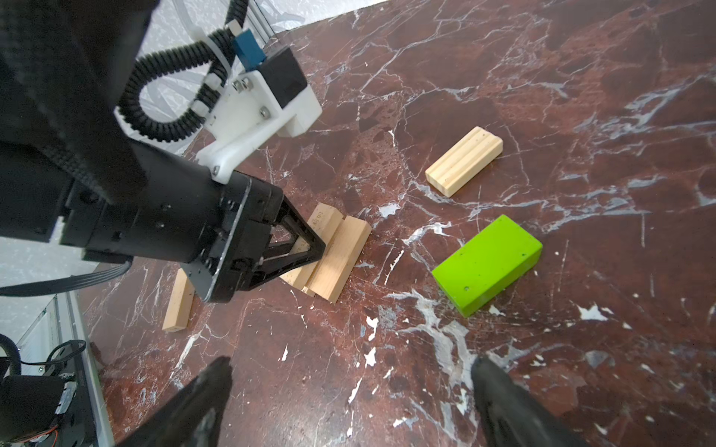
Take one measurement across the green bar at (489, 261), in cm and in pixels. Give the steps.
Actual size: about 6.2 cm
Edge pixels: (447, 295), (527, 232)
Size in the image = sqrt((527 - 447)^2 + (295 - 232)^2) = 102 px
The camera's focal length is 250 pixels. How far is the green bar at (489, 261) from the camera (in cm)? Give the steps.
Distance = focal length * actual size / size in the image = 250 * 6.2 / 102 = 15.2 cm
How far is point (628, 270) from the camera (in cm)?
15.1
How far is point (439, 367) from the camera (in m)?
0.172
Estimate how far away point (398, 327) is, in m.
0.196
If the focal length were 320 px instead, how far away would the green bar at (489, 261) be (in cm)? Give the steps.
Distance = focal length * actual size / size in the image = 320 * 6.2 / 102 = 19.5 cm
